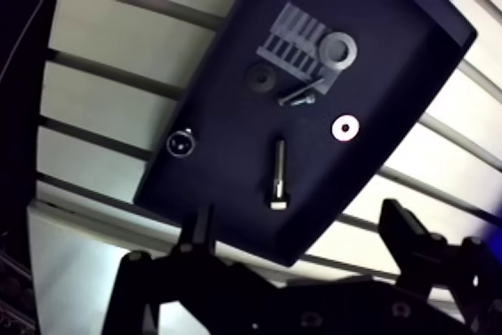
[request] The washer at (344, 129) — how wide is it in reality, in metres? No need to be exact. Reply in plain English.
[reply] 0.02 metres or so.
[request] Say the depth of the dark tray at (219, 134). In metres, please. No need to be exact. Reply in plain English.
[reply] 0.22 metres or so.
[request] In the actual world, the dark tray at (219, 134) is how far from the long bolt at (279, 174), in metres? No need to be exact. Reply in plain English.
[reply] Looks like 0.05 metres.
